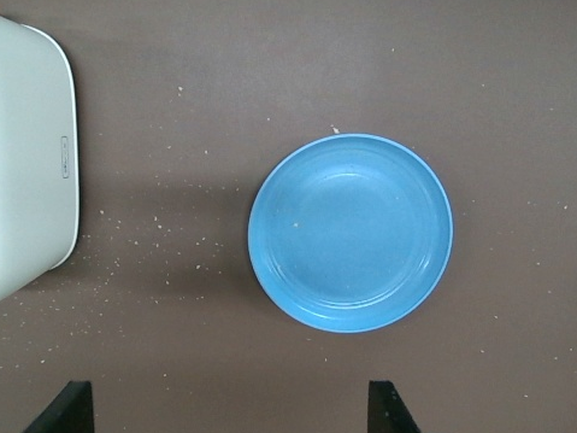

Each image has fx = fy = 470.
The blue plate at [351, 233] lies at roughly 0.47 m from the camera.
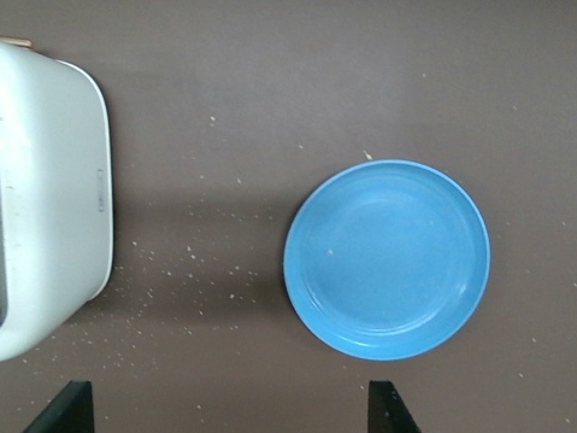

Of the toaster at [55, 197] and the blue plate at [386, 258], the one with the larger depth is the blue plate.
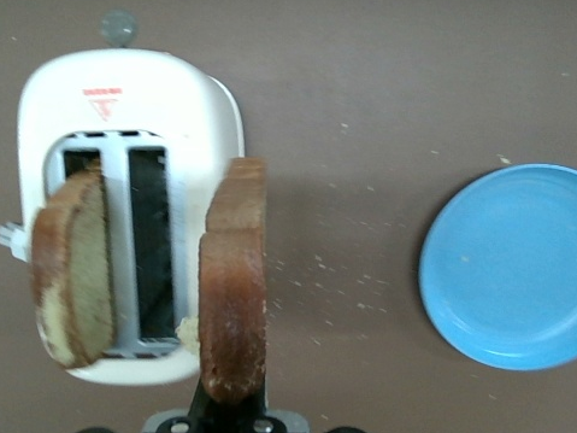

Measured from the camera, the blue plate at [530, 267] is 0.46 m away.
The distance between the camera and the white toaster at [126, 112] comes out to 0.28 m.
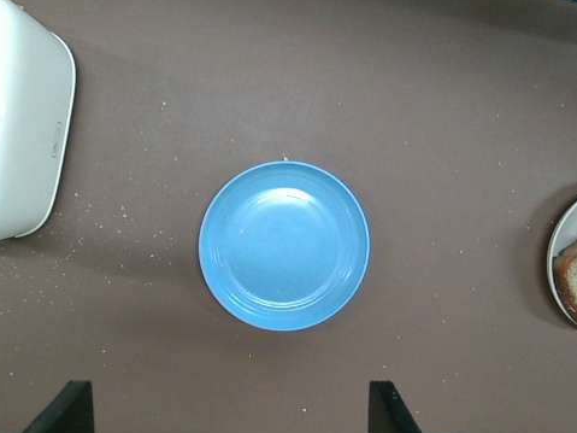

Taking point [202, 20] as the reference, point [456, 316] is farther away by 0.08 m.
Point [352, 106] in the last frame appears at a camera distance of 0.56 m.
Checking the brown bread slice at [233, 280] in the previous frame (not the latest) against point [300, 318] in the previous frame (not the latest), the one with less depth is the brown bread slice at [233, 280] in the previous frame (not the latest).
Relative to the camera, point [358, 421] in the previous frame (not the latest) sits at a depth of 0.49 m.
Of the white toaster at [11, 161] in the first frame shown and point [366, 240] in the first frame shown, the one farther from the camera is point [366, 240] in the first frame shown.
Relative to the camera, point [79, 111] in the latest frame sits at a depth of 0.51 m.
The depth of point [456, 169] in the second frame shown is 0.47 m.
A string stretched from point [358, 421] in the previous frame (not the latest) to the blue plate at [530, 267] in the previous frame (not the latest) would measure 0.23 m.
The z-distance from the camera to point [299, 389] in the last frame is 0.58 m.
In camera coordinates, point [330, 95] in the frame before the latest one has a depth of 0.44 m.
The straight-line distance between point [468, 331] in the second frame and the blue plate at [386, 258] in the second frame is 0.12 m.
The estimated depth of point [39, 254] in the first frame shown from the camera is 0.37 m.
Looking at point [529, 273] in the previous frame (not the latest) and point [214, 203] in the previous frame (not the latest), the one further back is point [529, 273] in the previous frame (not the latest).
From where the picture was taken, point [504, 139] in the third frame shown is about 0.45 m away.
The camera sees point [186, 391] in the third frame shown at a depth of 0.48 m.
